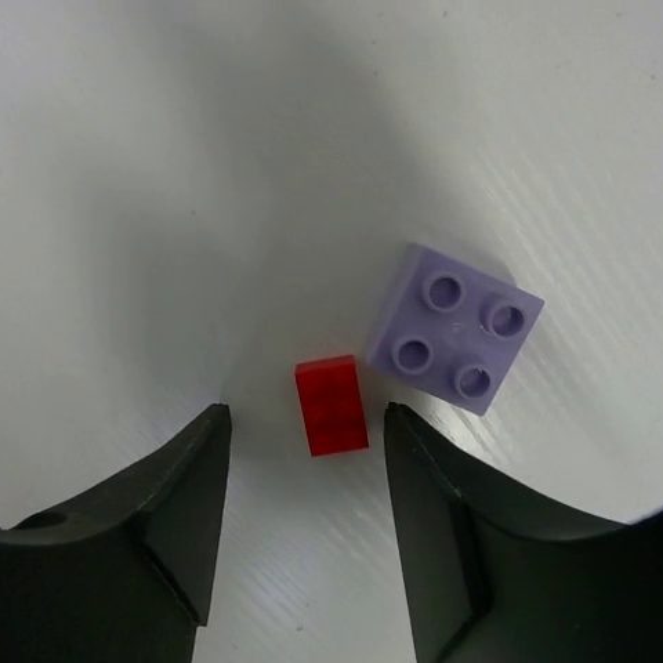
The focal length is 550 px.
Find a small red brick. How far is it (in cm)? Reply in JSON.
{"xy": [330, 404], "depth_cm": 14.2}
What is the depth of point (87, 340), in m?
0.145
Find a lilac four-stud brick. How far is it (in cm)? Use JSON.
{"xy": [455, 330], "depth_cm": 12.5}
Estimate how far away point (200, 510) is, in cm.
10.7
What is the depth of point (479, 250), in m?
0.139
